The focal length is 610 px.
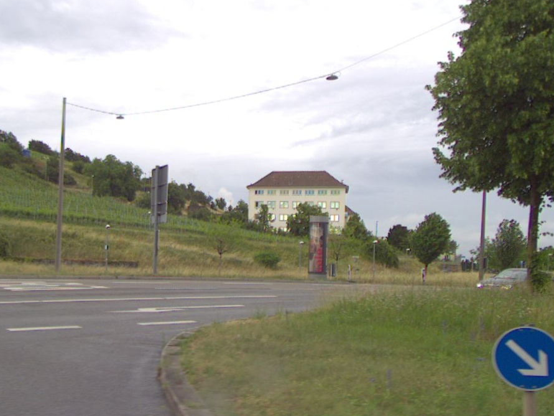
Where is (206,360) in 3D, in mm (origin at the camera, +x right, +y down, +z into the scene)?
(-881, 1848, 7612)

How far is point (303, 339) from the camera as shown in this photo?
31.5 feet

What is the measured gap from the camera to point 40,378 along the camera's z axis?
21.6 ft

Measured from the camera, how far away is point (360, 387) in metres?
6.65

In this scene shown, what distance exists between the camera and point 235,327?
10.8m

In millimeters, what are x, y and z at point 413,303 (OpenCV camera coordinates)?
(2661, 1855, 12826)

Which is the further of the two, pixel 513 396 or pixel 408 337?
pixel 408 337

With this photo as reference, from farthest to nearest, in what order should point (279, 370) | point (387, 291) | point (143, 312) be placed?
point (387, 291) > point (143, 312) > point (279, 370)

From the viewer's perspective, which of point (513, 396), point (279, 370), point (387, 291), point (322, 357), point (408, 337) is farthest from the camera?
point (387, 291)

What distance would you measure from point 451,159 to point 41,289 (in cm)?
1232

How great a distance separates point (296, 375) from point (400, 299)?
6.78 meters

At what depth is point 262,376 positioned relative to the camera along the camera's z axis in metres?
6.93

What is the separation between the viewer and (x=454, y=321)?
483 inches

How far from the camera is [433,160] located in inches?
743

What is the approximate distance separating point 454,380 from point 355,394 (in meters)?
1.53

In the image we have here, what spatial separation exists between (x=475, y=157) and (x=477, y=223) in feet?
153

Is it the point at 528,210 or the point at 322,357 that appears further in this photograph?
the point at 528,210

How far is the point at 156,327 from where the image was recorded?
1182cm

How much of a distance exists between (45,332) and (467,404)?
685 cm

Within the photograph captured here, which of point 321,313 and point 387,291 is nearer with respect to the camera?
point 321,313

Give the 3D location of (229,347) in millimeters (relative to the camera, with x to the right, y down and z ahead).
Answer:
(-690, 1918, 8730)

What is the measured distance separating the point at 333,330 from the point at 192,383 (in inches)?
177

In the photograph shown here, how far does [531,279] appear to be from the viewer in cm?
1661
